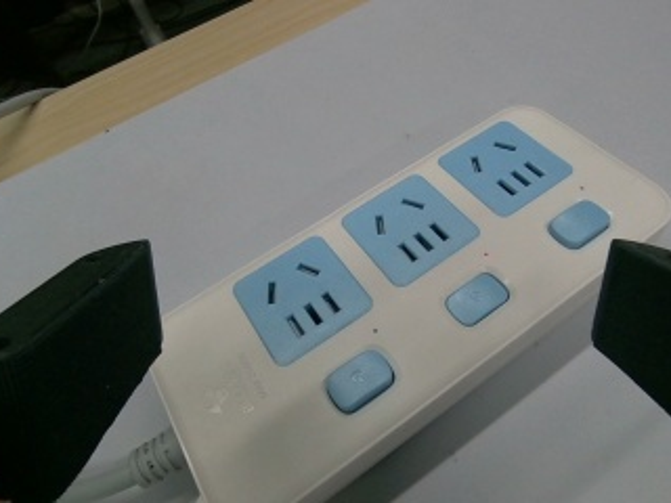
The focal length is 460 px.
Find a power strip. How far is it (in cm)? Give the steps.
Location: (344, 338)
Endpoints: (184, 445), (629, 167)
Apparent span = sqrt((629 - 184)**2 + (445 - 167)**2) = 525 px
Physical span ~ 16.2 cm
Depth = focal length * physical span / apparent span = 460 * 16.2 / 525 = 14.2 cm
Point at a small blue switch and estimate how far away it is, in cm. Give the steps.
Location: (363, 378)
Endpoints: (332, 399), (387, 362)
Apparent span = sqrt((387 - 332)**2 + (399 - 362)**2) = 66 px
Physical span ~ 1.8 cm
Depth = focal length * physical span / apparent span = 460 * 1.8 / 66 = 12.5 cm
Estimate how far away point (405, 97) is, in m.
0.227
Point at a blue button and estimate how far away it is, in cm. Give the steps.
Location: (483, 294)
Endpoints: (455, 315), (499, 283)
Apparent span = sqrt((499 - 455)**2 + (315 - 283)**2) = 54 px
Physical span ~ 1.7 cm
Depth = focal length * physical span / apparent span = 460 * 1.7 / 54 = 14.5 cm
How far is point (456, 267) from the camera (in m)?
0.139
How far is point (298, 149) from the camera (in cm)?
21.7
